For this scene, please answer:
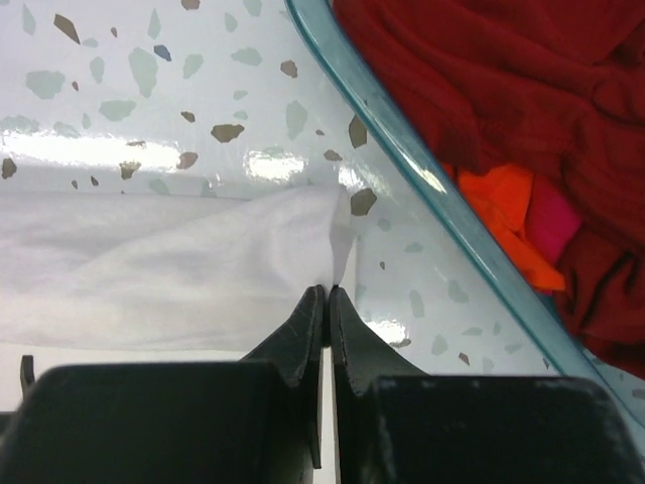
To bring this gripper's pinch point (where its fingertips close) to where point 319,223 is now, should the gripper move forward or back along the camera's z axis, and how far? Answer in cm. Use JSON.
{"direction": "forward", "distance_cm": 6.7}

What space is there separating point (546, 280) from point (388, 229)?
0.304 feet

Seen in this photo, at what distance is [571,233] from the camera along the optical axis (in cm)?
21.0

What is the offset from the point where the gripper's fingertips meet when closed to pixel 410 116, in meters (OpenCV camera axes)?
(0.034, -0.072, 0.012)

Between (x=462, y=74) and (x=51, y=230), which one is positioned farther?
(x=51, y=230)

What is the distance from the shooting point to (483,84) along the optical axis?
158mm

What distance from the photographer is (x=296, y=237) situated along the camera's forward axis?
0.217 m

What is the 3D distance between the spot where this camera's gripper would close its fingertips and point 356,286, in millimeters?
106

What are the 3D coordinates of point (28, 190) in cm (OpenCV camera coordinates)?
(-18.2, -3.5, 23.5)

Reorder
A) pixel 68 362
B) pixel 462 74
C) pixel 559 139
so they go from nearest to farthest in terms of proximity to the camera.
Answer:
1. pixel 462 74
2. pixel 559 139
3. pixel 68 362

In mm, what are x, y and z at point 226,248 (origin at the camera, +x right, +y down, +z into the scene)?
(-60, 0, 229)

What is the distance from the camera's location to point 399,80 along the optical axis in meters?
0.155

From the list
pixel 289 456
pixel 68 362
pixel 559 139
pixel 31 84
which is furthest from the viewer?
pixel 68 362

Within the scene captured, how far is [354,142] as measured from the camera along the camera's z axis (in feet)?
0.785

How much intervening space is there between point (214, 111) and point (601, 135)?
201 millimetres

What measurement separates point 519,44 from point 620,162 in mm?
78

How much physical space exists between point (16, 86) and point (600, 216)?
321mm

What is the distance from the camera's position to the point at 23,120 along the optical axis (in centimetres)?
22.9

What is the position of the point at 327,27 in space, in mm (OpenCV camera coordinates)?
(-1, -84, 150)

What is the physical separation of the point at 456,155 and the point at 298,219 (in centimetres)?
8.9

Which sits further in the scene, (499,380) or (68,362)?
(68,362)

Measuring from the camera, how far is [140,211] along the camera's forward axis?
0.772 feet

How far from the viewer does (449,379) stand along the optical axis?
33 mm

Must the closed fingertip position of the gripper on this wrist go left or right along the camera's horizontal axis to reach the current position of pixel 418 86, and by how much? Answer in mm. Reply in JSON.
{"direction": "right", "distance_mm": 36}

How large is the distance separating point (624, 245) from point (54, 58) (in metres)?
0.323

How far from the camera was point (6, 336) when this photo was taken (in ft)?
0.775

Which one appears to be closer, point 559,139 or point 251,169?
point 559,139
